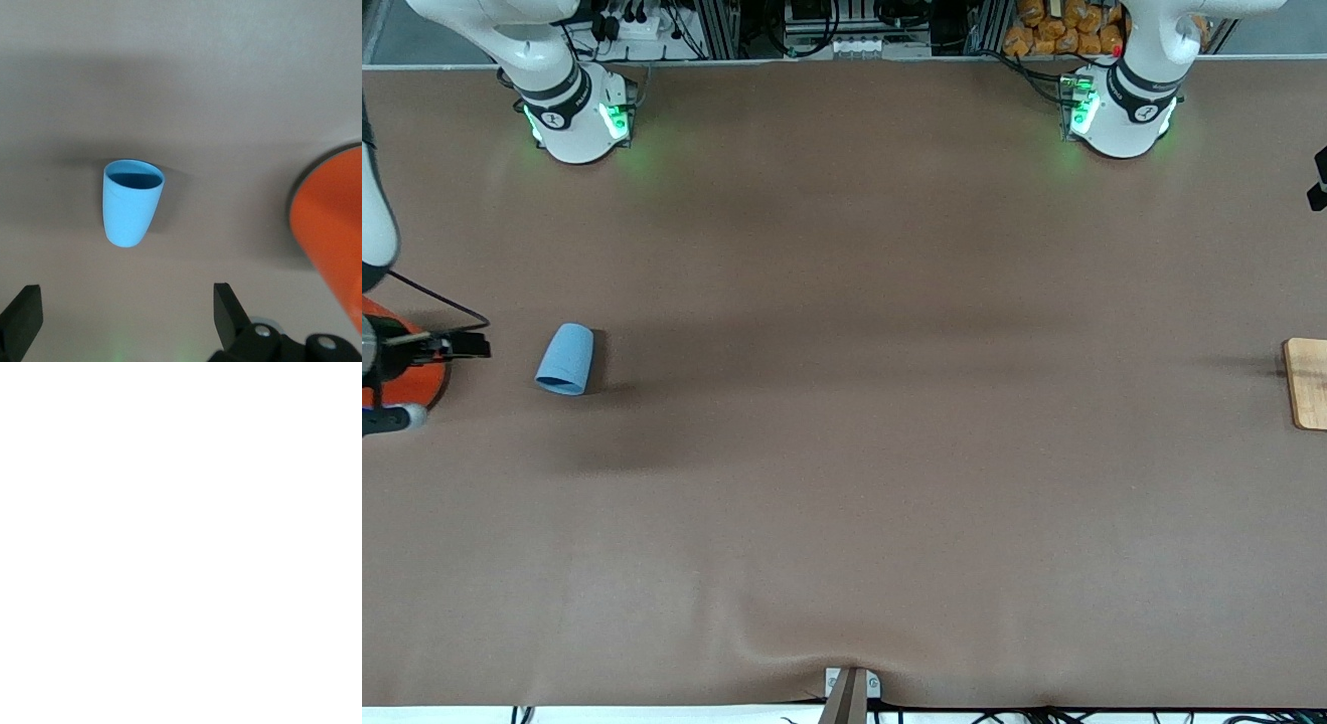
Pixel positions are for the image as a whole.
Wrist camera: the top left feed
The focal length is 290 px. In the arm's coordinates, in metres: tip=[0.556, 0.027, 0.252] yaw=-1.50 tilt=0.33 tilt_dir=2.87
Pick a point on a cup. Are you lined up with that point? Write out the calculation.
Cup: pixel (129, 208)
Spot straight below the gripper: (157, 150)
Gap right in the image ~ -0.032 m
Gap up in the image ~ -0.055 m
Image right, in the arm's axes = (cos(yaw), sin(yaw)) = (cos(-1.50), sin(-1.50)) = (0.071, -0.997)
Image up, in the arm's axes = (-sin(yaw), cos(yaw)) = (0.997, 0.071)
Move = gap right * image right + gap up * image up = -0.032 * (0.071, -0.997) + (-0.055) * (0.997, 0.071) = (-0.057, 0.028) m
Goal = tip + move = (0.556, 0.027) + (-0.057, 0.028) = (0.499, 0.055) m
Length of the move = sqrt((-0.057)**2 + 0.028**2) = 0.064 m
Lined up (within 0.02 m)? 0.064 >= 0.02, so no
